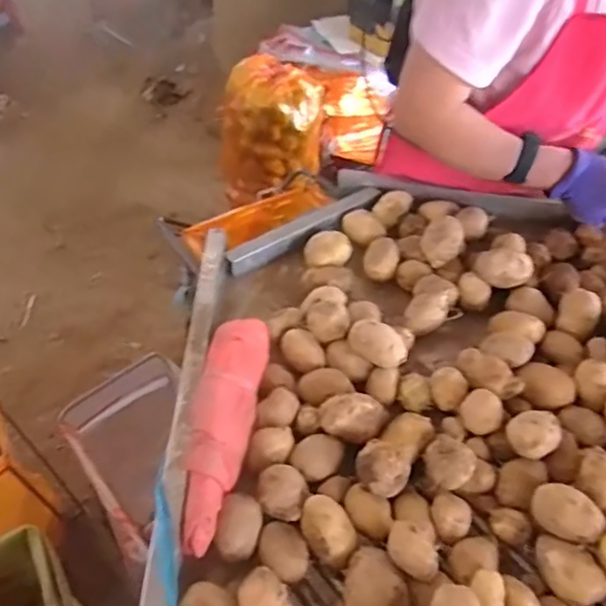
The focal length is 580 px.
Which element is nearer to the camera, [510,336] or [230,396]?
[230,396]

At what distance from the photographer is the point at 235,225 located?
1.185 meters

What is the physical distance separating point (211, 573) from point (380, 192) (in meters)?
0.670

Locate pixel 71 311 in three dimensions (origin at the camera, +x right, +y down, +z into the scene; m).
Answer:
(-0.729, 0.026, 1.825)

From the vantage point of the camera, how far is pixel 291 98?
1.564m

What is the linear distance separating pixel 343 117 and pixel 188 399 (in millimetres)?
1523

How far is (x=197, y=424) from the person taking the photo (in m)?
0.628

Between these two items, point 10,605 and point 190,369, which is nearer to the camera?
point 190,369

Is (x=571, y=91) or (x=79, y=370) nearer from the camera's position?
(x=571, y=91)

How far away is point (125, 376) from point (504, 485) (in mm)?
604

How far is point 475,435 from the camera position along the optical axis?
0.698 metres

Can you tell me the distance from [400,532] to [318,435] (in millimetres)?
150

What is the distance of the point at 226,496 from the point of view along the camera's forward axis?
0.611m

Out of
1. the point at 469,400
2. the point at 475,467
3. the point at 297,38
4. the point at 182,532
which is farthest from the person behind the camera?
the point at 297,38

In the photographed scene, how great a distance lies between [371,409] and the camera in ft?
2.253

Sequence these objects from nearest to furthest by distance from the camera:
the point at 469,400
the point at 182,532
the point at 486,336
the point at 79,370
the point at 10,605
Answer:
the point at 182,532 < the point at 469,400 < the point at 486,336 < the point at 10,605 < the point at 79,370

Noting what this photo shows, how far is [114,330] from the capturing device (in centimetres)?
189.4

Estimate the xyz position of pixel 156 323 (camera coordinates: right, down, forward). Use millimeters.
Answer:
(-504, 71, 1991)

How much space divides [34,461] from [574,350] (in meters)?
1.123

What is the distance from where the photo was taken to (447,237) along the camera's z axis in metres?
0.869

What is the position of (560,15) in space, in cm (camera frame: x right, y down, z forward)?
(32.5, -36.4, 73.4)

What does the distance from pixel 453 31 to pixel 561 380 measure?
1.489 feet

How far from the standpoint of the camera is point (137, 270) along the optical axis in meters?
2.041
